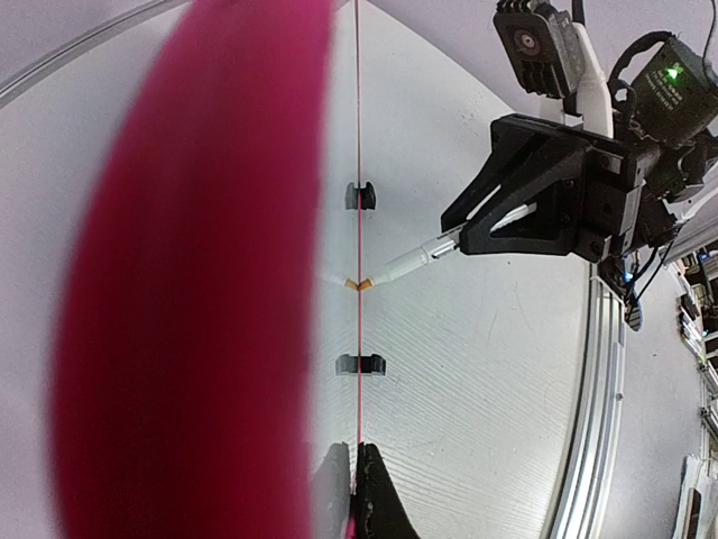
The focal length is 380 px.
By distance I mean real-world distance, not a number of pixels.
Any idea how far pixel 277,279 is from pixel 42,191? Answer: Somewhere around 217 millimeters.
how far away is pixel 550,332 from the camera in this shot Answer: About 417 millimeters.
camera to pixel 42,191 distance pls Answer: Approximately 240 millimeters.
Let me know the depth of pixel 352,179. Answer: 380 millimeters.
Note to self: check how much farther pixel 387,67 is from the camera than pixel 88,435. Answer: Roughly 309 millimeters.
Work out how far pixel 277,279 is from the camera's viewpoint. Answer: It's 302 millimeters away.
